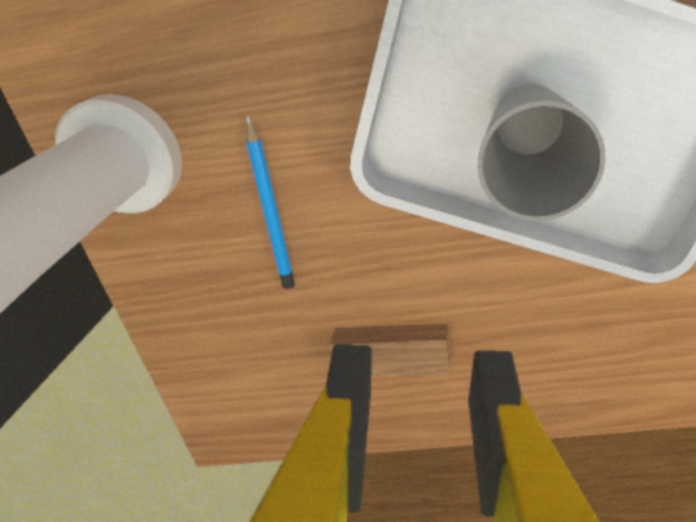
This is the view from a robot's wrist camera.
I need the distance from the fingertips to the block. -> Approximately 39.4 centimetres.
Work out how far the gripper fingertips are from the tray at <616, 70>. -> Approximately 35.2 centimetres.
Need to align with the point at <519, 16>: what's my horizontal and vertical correction? -> 6.9 centimetres right and 3.1 centimetres up.
Tool tip moves 20 centimetres along its heading. Still short of the cup afterwards? -> Yep.
The marker closer than 90 centimetres to the fingertips? -> Yep.
how far forward along the approach axis is the point at <255, 44> relative to the finger tips -> Approximately 34.8 centimetres.
